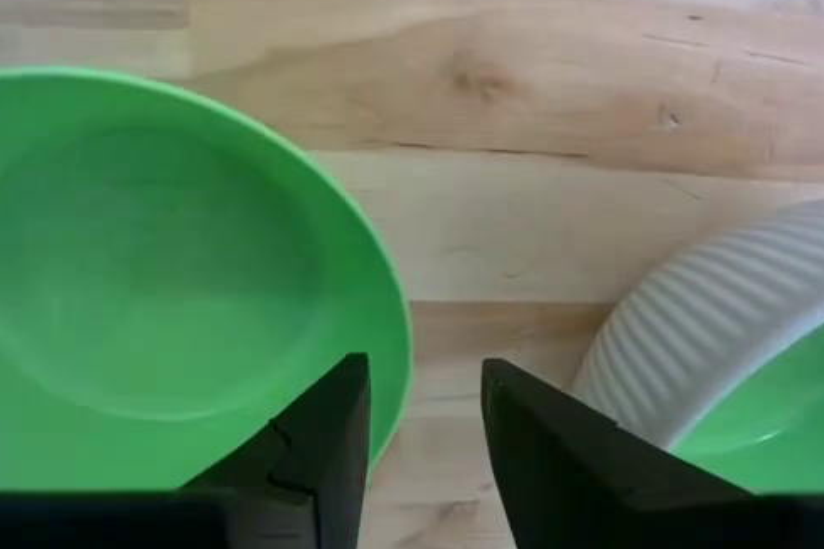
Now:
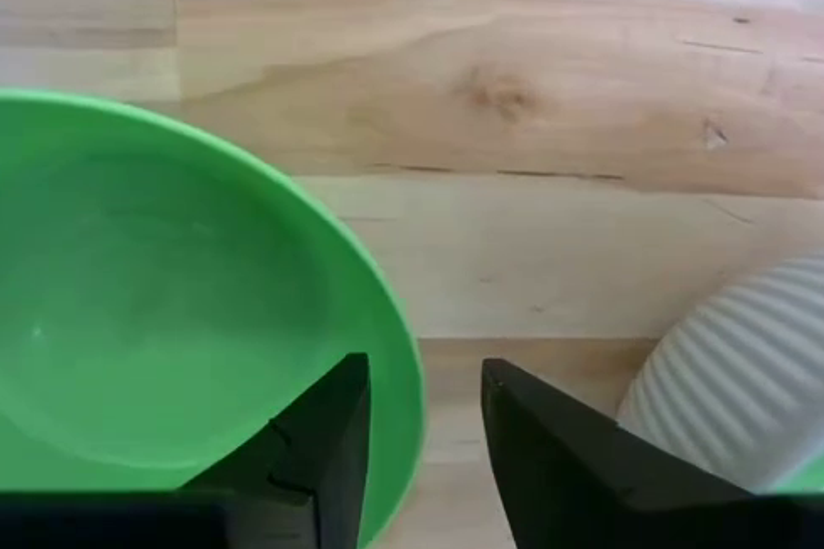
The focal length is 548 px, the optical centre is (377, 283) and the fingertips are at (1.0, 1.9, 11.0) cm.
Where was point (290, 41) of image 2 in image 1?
[291, 26]
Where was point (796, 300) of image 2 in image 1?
[741, 267]
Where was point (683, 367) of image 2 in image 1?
[641, 331]
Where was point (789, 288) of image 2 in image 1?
[736, 257]
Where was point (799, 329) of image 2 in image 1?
[746, 294]
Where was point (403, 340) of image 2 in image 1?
[397, 305]
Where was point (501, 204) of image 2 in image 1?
[480, 179]
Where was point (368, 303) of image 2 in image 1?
[365, 270]
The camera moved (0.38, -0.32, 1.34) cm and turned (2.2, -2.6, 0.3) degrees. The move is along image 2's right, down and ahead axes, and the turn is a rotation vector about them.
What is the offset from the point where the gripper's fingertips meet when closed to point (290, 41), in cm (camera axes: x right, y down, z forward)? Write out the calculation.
Same point in image 1: (291, 26)
Lens distortion: small
Corrected for the turn = (291, 26) rotated by (-2.2, 2.6, -0.3) degrees = (316, 53)
Disparity in x = 316 - 290 = 26 px
Pixels from centre = 316 - 377 = -61 px
Depth = (focal length * move right - pixels from centre * move ahead) / disparity = (548 * 0.38 - (-61) * 1.34) / 26 = (208.24 - (-81.74)) / 26 = 289.98 / 26 = 11.2 cm
Right of the camera = (x - centre x) * depth / focal length = (290 - 377) * 11.2 / 548 = -1.8 cm
Down from the camera = (y - centre y) * depth / focal length = (41 - 283) * 11.2 / 548 = -4.9 cm
Offset = (right, down, depth) - fingertips = (-1.8, -4.9, 11.2) - (1.0, 1.9, 11.0) = (-2.8, -6.8, 0.2) cm
Between the fingers? no
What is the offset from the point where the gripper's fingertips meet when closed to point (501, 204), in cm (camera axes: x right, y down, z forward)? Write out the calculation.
Same point in image 1: (480, 179)
Lens distortion: small
Corrected for the turn = (480, 179) rotated by (-2.2, 2.6, -0.3) degrees = (505, 199)
Disparity in y = 199 - 204 = -5 px, too small to triangulate
Estimated depth ≈ 12.9 cm
Right of the camera = (x - centre x) * depth / focal length = (501 - 377) * 12.9 / 548 = 2.9 cm
Down from the camera = (y - centre y) * depth / focal length = (204 - 283) * 12.9 / 548 = -1.9 cm
Offset = (right, down, depth) - fingertips = (2.9, -1.9, 12.9) - (1.0, 1.9, 11.0) = (1.9, -3.8, 1.9) cm
Between the fingers? no
